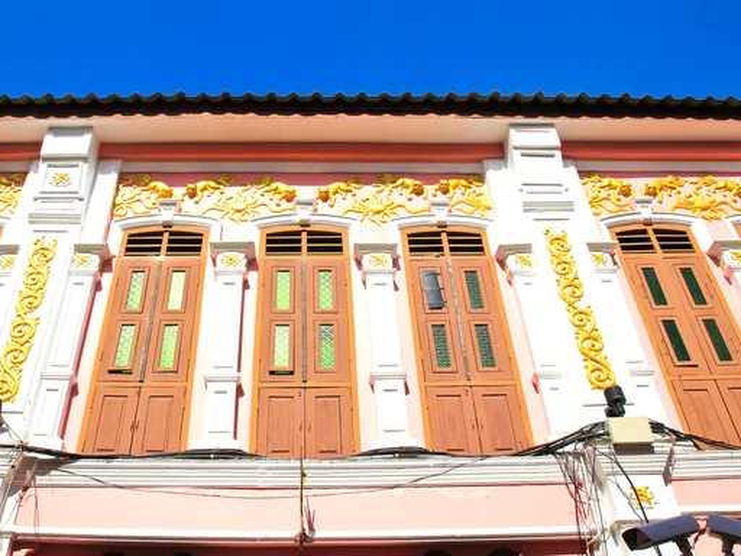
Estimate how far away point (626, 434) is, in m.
5.406
